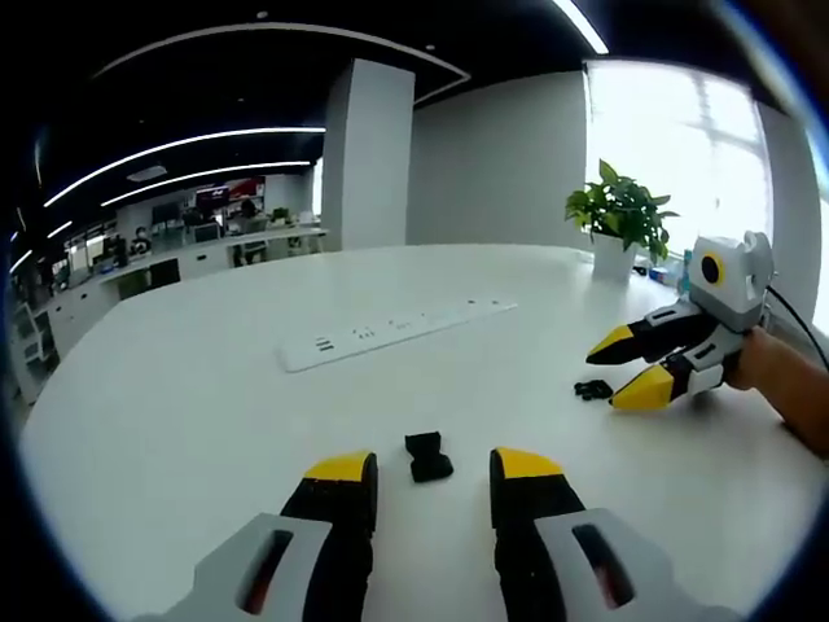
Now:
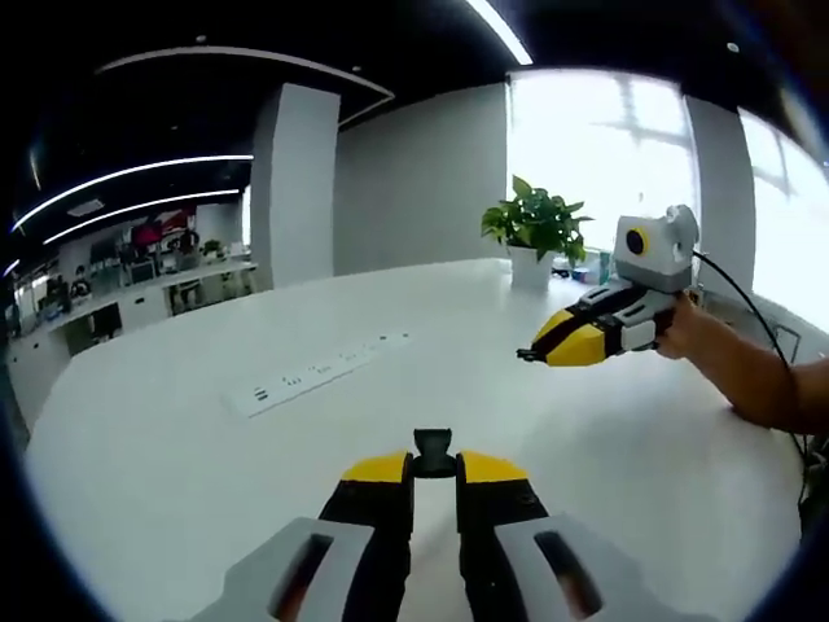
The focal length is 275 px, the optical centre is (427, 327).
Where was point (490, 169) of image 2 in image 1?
[570, 155]
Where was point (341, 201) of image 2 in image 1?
[416, 178]
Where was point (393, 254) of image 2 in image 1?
[467, 235]
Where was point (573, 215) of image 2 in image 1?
[658, 209]
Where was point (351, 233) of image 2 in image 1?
[425, 211]
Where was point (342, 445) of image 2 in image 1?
[419, 420]
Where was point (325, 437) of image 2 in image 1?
[397, 407]
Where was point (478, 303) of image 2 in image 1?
[564, 286]
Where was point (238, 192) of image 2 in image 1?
[310, 163]
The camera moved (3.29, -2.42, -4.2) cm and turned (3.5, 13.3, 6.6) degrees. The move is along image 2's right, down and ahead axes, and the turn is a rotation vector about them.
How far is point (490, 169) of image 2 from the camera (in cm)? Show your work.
Same point in image 1: (570, 155)
Lens distortion: too large to triangulate
Depth by eye ≈ 213.0 cm
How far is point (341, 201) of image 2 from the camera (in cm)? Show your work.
Same point in image 1: (416, 178)
Lens distortion: too large to triangulate
Depth by eye ≈ 319.1 cm
